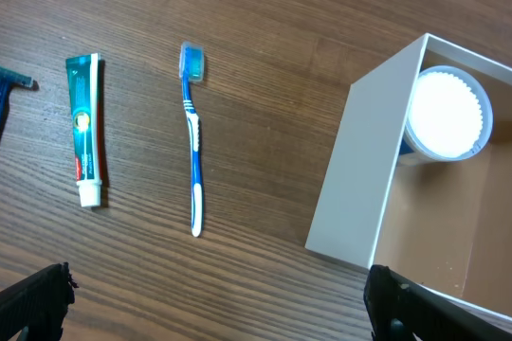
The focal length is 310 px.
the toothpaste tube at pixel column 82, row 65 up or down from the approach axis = up
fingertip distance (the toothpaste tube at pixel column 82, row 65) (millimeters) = 266
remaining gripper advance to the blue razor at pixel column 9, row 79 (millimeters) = 218
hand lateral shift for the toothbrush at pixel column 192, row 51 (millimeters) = left 25
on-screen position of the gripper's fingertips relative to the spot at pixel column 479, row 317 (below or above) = above
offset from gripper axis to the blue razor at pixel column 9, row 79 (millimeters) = left 192 / up 25
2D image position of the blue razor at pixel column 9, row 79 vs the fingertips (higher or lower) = higher
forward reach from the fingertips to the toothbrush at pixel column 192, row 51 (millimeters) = 253
